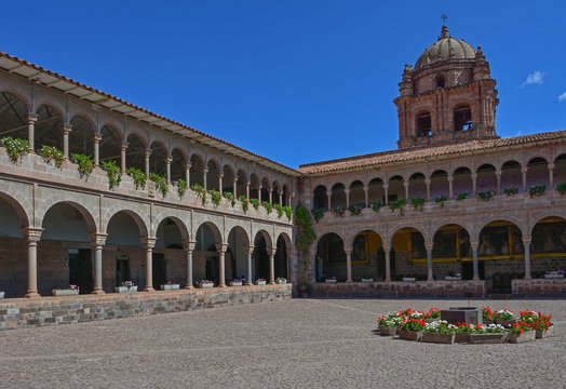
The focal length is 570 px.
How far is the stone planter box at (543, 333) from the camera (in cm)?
1146.9
